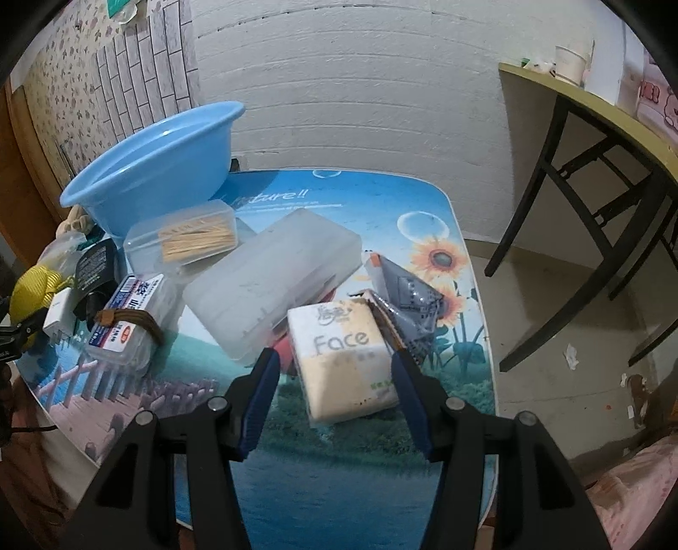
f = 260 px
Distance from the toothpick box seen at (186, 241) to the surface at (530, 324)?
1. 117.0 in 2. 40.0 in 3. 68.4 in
2
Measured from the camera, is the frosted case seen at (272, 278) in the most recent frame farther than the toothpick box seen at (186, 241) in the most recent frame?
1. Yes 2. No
2
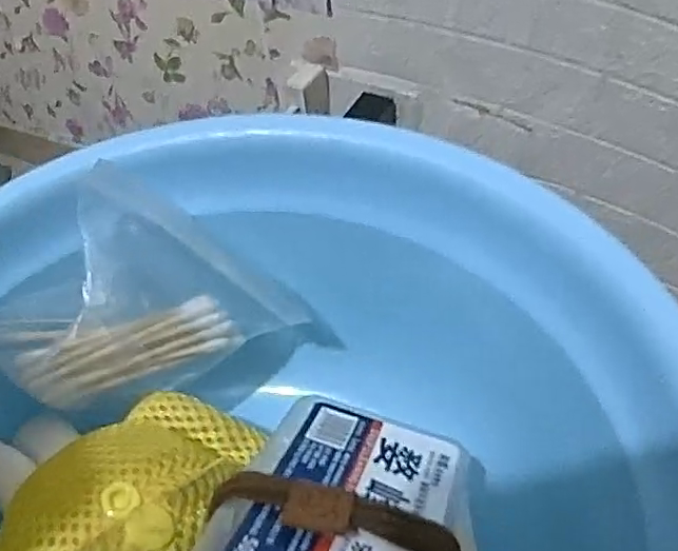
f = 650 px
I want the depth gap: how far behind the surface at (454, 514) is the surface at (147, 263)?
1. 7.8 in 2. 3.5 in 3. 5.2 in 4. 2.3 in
4
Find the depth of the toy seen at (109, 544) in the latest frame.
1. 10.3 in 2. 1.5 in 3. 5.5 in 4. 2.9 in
3
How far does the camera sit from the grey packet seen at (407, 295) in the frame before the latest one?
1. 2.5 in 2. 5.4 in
2
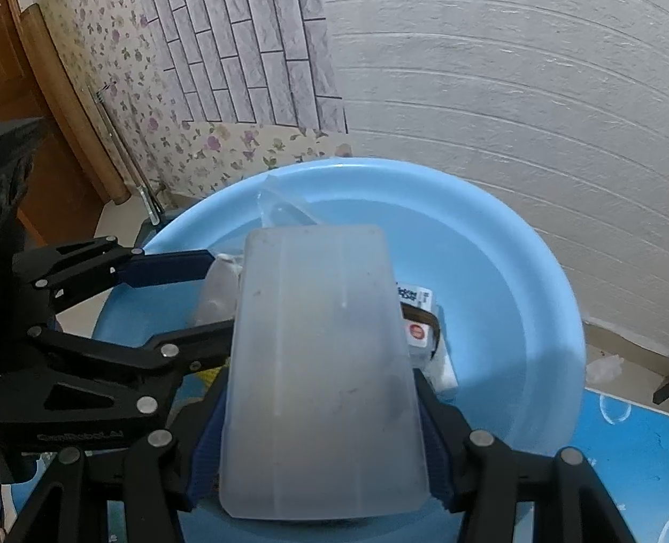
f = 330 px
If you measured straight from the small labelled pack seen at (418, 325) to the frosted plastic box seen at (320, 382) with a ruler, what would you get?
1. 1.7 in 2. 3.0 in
2
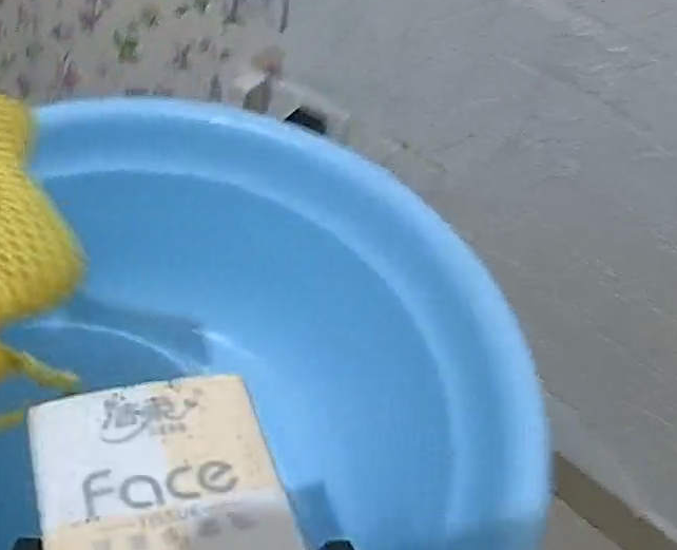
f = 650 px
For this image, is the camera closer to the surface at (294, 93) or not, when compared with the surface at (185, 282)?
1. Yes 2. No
2
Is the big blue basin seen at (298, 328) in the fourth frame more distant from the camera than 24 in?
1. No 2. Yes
1
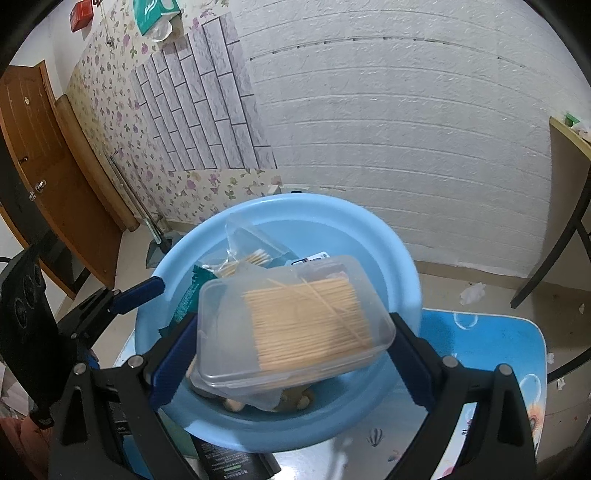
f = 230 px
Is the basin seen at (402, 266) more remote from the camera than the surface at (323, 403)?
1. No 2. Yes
2
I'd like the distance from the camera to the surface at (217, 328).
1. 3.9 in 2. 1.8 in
1
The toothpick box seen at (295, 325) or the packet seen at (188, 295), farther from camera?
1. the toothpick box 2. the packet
2
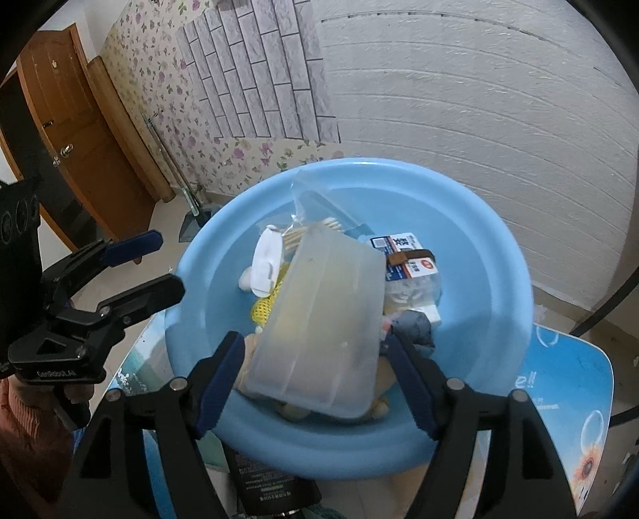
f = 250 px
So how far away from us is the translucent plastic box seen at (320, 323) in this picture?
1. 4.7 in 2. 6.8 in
1
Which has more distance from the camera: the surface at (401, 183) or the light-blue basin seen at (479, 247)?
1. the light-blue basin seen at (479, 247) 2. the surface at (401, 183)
2
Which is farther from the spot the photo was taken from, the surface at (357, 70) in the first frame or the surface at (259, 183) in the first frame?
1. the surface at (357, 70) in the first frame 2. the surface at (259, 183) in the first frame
1
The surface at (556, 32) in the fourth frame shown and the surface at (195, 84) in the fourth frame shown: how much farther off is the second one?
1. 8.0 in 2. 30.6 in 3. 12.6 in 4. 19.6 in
3
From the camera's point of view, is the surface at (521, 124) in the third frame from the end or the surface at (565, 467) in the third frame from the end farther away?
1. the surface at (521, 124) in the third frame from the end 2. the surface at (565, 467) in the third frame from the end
2
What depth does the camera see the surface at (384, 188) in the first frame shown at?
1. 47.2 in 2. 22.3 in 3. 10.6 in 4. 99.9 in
3
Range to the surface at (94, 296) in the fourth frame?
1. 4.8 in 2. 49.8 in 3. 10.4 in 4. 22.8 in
3
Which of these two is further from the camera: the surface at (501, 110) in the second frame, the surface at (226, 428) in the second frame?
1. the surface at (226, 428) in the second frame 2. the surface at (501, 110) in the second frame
2
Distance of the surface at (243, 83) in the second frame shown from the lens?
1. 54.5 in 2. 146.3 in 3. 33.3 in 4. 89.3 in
3
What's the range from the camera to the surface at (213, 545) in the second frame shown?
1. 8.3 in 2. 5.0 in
2
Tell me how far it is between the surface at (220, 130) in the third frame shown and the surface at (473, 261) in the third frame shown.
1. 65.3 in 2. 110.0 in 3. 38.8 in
3
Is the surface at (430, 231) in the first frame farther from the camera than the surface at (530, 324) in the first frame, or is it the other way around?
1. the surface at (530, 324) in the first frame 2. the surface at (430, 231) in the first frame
1
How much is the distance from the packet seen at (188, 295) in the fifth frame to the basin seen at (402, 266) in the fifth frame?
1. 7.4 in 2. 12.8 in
1
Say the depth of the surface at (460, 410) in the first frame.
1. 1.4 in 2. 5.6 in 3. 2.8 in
3
